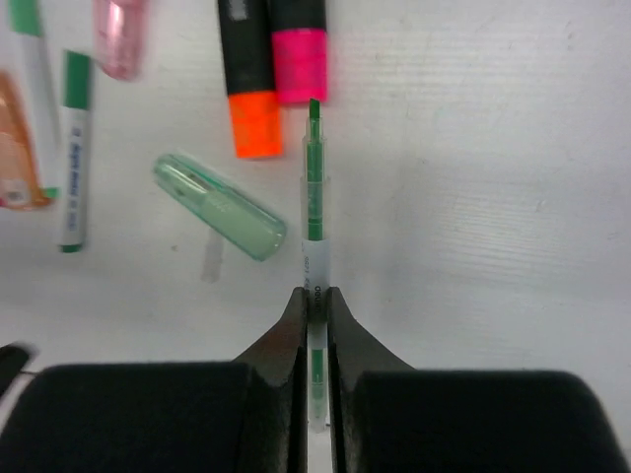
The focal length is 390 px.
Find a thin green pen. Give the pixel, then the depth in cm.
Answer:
(314, 197), 12.6 cm

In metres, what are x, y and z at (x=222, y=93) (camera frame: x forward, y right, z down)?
(0.212, -0.056, -0.082)

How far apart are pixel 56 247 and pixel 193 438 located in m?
0.29

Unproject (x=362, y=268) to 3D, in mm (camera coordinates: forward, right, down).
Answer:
(226, 23, 15)

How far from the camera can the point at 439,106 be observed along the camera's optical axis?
19.6 centimetres

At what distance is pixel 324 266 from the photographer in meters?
0.14

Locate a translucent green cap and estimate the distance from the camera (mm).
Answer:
(222, 207), 218 mm

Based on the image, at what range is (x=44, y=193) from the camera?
0.24 m

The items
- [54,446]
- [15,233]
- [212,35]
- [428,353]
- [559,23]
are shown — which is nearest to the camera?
[54,446]

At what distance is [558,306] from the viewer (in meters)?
0.21

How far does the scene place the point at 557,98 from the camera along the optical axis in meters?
0.18

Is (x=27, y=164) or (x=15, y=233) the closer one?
(x=27, y=164)

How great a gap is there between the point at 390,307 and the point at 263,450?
190mm

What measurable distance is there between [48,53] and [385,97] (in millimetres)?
196

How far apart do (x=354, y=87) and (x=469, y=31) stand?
0.198ft

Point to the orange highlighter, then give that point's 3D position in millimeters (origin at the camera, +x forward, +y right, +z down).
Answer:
(251, 89), at (194, -36, -77)

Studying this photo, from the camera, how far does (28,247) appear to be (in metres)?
0.26

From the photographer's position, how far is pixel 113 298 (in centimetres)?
26.3

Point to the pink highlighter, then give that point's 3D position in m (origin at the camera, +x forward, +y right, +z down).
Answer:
(298, 50), at (0.184, -0.012, -0.092)

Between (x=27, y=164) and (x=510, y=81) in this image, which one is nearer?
(x=510, y=81)

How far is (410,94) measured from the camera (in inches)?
7.72
